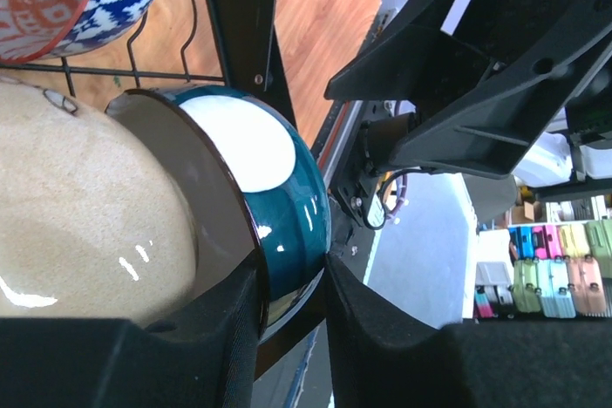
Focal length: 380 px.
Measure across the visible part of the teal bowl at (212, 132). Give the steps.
Physical size ≈ 8.2 cm
Opposite edges: (184, 88), (300, 298)
Size in the image = √((300 − 184)² + (298 − 88)²) = 240 px
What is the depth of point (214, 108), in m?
0.12
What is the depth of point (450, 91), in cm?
24.5
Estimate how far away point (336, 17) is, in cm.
44.6
